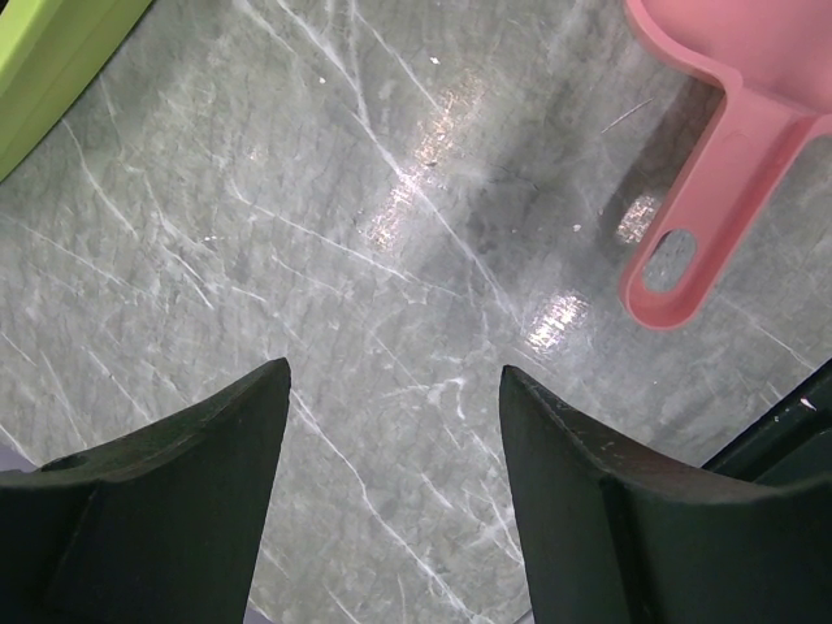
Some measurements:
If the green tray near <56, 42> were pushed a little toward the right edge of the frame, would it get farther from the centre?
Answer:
no
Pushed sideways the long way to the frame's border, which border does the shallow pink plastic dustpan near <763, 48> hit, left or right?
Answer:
left
